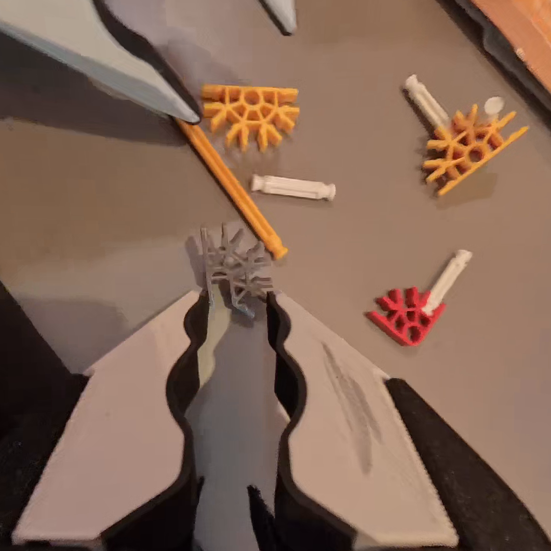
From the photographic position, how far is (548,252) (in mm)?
201

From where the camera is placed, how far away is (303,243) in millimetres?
173

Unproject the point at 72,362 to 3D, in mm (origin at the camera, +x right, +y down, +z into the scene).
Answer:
(-72, 31, 139)

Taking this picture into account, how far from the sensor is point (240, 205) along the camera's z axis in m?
0.164

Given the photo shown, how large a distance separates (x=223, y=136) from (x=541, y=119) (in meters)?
0.149

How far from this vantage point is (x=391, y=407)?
0.086 meters

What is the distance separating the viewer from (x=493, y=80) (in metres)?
0.213

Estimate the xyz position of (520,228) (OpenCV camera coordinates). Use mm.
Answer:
(107, -18, 200)

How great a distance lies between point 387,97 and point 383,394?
0.487ft

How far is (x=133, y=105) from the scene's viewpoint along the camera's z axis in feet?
0.549

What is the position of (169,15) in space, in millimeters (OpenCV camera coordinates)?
(-43, -99, 180)

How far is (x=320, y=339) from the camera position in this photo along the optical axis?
0.354 ft

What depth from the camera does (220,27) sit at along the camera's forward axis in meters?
0.185

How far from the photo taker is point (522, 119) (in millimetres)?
213
